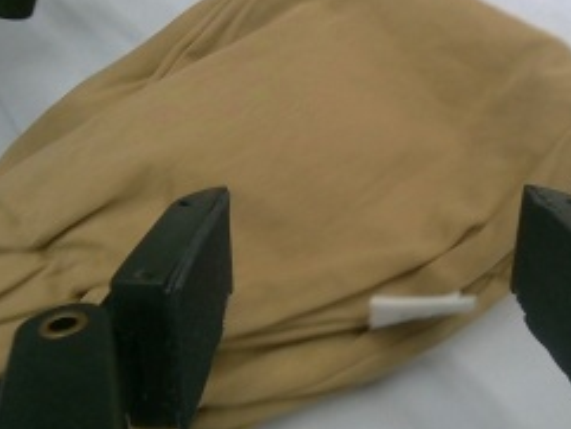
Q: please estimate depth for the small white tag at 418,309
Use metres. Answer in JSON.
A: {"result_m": 0.140}
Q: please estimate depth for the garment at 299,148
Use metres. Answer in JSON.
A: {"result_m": 0.171}
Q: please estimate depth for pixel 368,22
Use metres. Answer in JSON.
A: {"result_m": 0.194}
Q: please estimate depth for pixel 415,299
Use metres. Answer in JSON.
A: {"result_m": 0.141}
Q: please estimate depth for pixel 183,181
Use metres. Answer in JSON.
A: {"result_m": 0.161}
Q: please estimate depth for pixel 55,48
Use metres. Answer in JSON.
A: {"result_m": 0.263}
